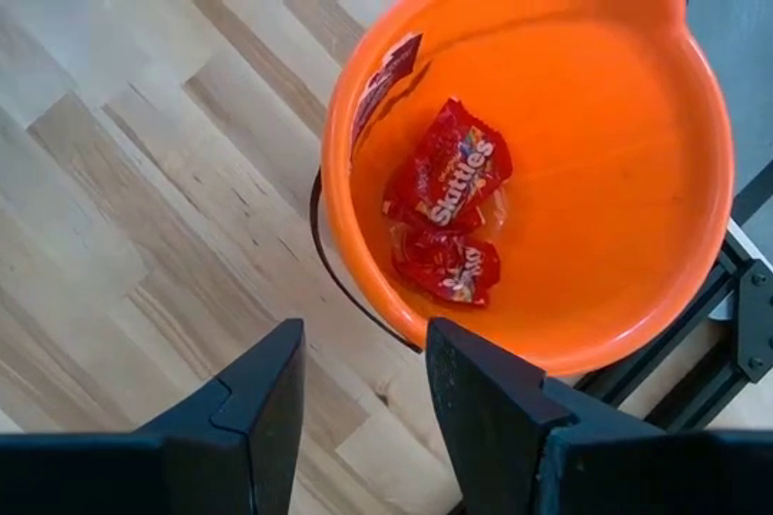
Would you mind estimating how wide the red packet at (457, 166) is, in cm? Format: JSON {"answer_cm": 7.3}
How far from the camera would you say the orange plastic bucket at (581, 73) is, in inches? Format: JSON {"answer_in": 8.6}
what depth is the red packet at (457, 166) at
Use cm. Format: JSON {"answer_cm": 28.8}
